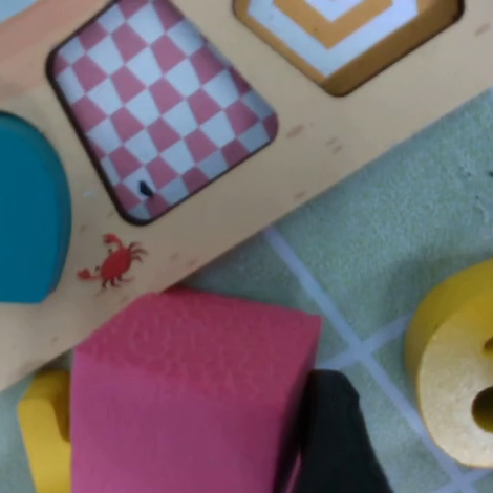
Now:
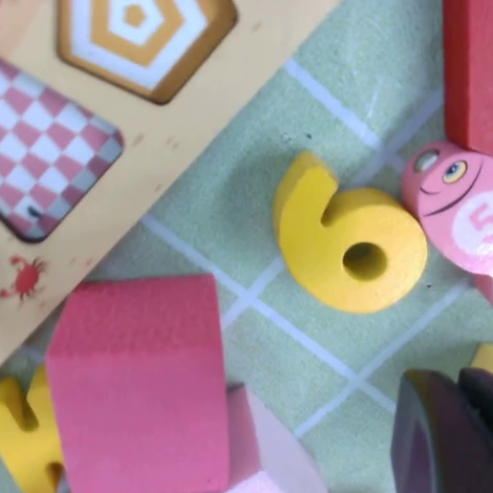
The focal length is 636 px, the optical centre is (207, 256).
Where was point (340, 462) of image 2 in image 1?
out of view
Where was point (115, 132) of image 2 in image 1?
[270, 117]
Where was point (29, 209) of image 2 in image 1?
[141, 184]
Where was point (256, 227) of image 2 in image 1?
[396, 269]
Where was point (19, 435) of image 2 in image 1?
[56, 442]
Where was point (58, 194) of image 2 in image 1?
[178, 175]
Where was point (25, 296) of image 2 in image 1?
[109, 284]
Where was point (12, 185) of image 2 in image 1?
[130, 151]
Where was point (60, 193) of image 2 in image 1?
[181, 174]
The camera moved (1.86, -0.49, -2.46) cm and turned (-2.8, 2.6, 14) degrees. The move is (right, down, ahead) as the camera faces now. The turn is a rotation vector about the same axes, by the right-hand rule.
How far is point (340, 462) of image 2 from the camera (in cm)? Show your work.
Same point in image 1: out of view, so can't triangulate
Estimated depth ≈ 18.3 cm
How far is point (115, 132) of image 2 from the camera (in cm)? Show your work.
Same point in image 1: (270, 117)
Lens distortion: small
With the camera's turn undone = (270, 117) rotated by (2.8, -2.6, -14) degrees = (202, 77)
Parallax in x = 202 − 115 = 87 px
Pixels from centre = 202 − 207 = -5 px
Depth = (focal length × move right − pixels from centre × move ahead) / parallax = (636 × 1.86 − (-5) × (-2.46)) / 87 = (1182.96 − 12.3) / 87 = 1170.66 / 87 = 13.5 cm
